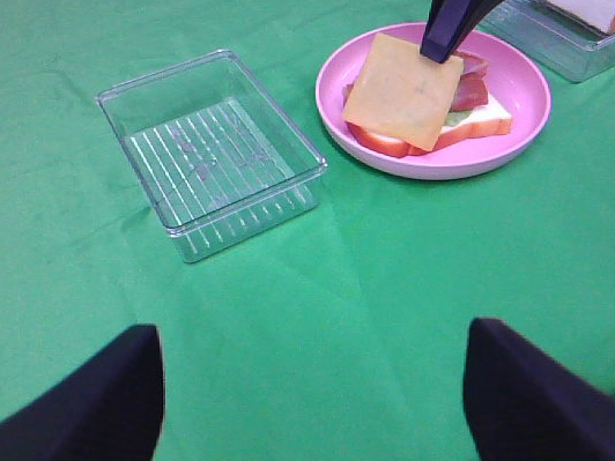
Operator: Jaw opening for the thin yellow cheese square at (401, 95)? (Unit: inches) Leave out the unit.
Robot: 3.3
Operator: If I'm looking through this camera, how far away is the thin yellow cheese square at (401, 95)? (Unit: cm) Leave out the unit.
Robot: 50.4
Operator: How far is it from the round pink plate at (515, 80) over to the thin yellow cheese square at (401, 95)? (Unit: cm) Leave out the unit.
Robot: 12.7
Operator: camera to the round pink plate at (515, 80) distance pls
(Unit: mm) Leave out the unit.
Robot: 550
